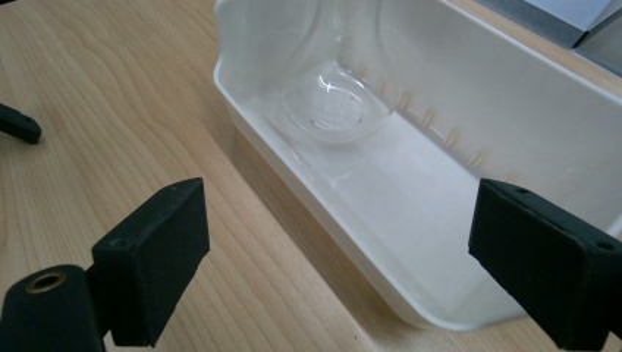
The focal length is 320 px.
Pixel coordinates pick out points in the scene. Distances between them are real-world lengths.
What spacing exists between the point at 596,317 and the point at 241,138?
0.23 m

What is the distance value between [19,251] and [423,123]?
29.8 cm

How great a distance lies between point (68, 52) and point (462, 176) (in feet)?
1.23

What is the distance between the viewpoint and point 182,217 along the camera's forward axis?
79mm

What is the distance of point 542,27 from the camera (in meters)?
1.36

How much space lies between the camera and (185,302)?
188mm

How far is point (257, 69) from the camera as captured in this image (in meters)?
0.25

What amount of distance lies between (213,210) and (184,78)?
0.14 m

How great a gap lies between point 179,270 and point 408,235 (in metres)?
0.17

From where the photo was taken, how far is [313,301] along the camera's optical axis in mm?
190

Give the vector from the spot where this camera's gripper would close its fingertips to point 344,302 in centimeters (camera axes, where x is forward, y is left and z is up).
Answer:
(7.8, -1.2, -6.7)

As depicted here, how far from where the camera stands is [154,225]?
68 millimetres

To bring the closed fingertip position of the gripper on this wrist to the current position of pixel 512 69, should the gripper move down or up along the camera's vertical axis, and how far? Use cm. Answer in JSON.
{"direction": "up", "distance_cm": 7.3}

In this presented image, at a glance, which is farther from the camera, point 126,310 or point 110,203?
point 110,203

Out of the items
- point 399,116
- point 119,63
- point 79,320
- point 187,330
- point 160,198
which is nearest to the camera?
point 79,320

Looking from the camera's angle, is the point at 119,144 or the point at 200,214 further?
the point at 119,144

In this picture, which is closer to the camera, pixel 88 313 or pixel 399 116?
pixel 88 313

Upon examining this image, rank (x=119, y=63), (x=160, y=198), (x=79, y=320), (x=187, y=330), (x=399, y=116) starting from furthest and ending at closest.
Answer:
(x=119, y=63)
(x=399, y=116)
(x=187, y=330)
(x=160, y=198)
(x=79, y=320)

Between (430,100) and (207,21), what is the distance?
0.24 metres

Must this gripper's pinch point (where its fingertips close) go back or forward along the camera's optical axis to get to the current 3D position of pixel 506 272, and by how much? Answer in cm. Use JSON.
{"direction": "back", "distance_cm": 3.0}

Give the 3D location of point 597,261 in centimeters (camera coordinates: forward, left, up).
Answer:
(6.0, -5.5, -1.6)

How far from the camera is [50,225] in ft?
0.70

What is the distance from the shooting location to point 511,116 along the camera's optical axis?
0.20 m

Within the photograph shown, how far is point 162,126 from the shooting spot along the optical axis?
0.26m

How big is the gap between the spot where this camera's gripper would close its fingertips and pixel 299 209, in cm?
11.3

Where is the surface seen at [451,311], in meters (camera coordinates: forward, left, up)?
(0.189, -0.084, -0.080)

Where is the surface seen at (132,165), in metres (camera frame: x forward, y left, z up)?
(0.239, 0.133, 0.009)
